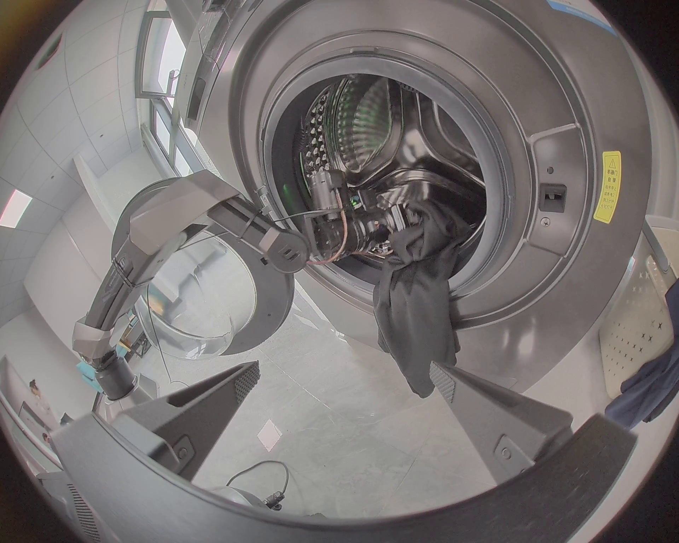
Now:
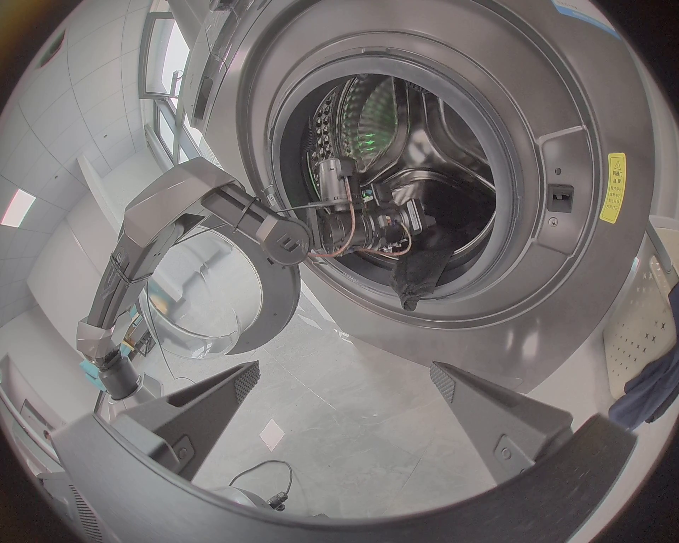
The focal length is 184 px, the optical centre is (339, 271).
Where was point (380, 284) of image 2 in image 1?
[373, 284]
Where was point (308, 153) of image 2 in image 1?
[302, 154]
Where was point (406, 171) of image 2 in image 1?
[400, 171]
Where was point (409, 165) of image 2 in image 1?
[403, 165]
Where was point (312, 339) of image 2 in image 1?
[308, 339]
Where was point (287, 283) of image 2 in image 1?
[281, 284]
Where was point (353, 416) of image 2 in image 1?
[348, 416]
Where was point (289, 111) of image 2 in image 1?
[280, 112]
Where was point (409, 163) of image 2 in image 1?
[403, 163]
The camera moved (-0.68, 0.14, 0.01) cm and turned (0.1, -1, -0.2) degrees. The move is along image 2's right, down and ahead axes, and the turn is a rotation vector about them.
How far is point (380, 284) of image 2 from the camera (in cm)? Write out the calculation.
In image 1: (373, 284)
Lens distortion: small
Without the rotation = (373, 284) rotated by (-0.1, 1, 0.2) degrees = (376, 284)
Shift in x = 376 - 380 = -4 px, too small to triangulate
Depth by eye ≈ 31.7 cm
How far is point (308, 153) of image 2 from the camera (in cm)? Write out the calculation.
In image 1: (302, 154)
Lens distortion: too large to triangulate
Depth by eye ≈ 27.3 cm
